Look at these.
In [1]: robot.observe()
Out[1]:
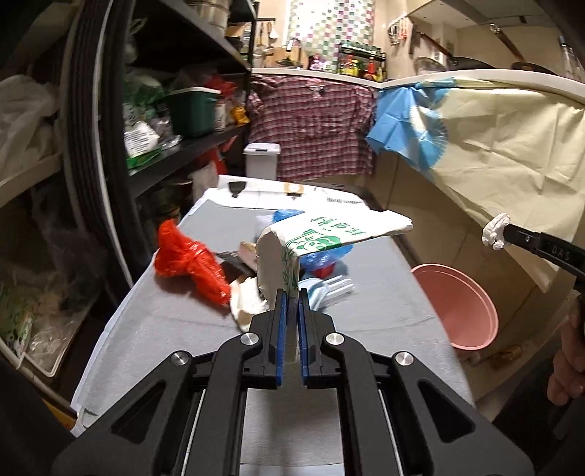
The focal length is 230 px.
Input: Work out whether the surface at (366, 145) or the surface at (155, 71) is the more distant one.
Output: the surface at (366, 145)
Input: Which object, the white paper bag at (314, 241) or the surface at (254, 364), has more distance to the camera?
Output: the white paper bag at (314, 241)
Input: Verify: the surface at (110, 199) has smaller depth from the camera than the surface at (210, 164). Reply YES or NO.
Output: YES
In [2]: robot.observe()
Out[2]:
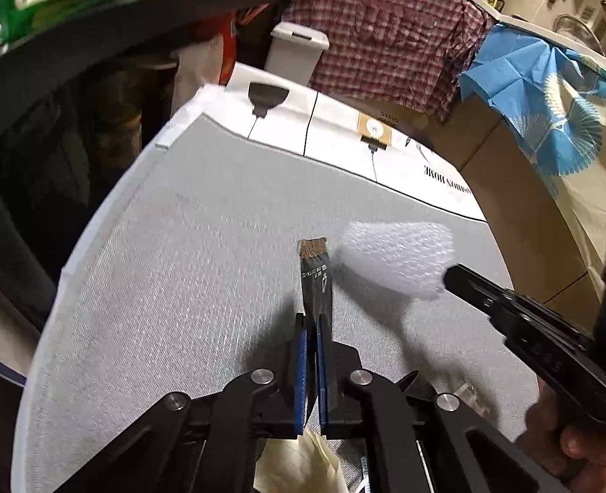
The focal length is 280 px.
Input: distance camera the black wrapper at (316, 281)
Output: 11.9 centimeters
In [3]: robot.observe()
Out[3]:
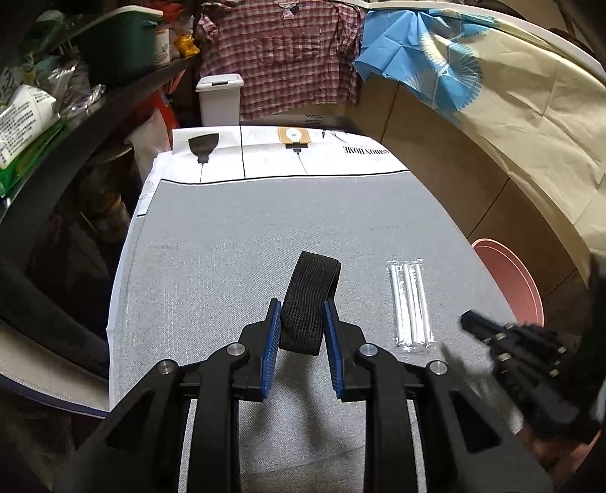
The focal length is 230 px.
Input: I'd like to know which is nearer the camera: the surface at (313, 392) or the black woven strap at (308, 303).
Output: the black woven strap at (308, 303)
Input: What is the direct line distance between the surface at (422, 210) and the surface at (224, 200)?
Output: 29.0 centimeters
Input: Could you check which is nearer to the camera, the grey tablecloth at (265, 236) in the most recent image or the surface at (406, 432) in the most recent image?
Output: the surface at (406, 432) in the most recent image
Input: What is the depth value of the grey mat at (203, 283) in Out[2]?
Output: 18.2 centimeters
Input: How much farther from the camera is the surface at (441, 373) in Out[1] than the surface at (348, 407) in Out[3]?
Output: 4.0 centimeters
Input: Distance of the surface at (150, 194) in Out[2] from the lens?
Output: 19.8 centimeters
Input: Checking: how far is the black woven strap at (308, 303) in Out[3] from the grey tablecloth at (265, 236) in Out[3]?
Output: 15.1 centimeters
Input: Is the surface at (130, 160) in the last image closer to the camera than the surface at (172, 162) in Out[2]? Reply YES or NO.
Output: NO
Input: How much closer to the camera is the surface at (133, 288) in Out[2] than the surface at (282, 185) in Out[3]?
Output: 16.9 centimeters
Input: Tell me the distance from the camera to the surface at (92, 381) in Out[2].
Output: 11.2 centimeters
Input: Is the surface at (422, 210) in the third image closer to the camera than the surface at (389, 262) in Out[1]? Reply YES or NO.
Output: YES
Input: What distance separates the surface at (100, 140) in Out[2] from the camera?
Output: 31.5 centimeters
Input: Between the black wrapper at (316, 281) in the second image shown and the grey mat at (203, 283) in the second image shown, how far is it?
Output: 9.7 centimeters
